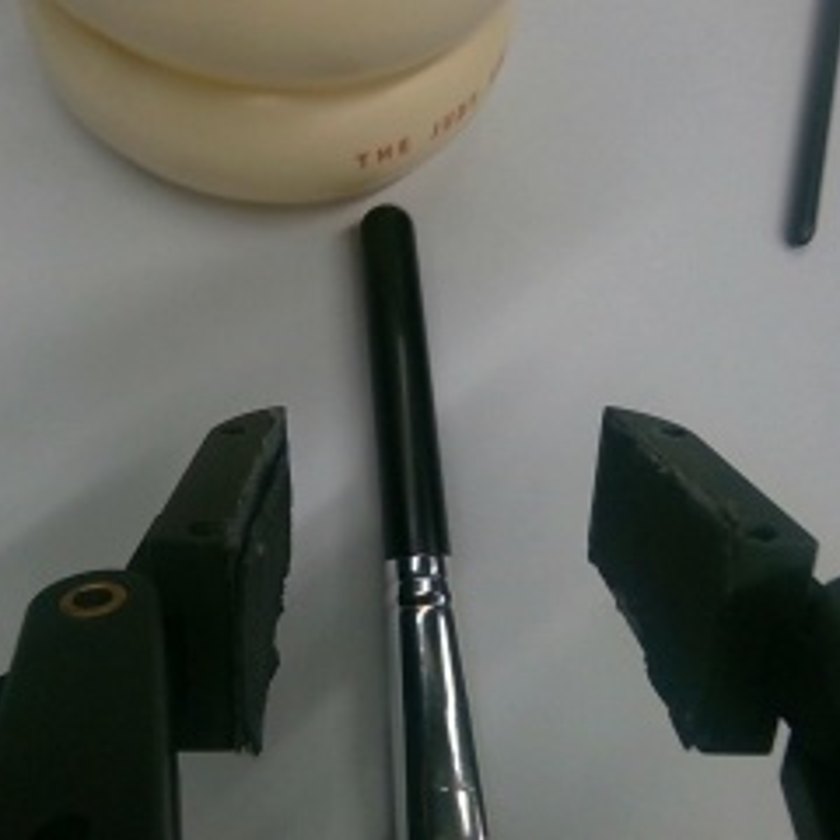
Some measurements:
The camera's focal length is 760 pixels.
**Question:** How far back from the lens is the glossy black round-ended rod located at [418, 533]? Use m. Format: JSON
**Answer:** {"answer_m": 0.14}

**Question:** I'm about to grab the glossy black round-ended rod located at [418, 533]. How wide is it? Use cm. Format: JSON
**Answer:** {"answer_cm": 1}

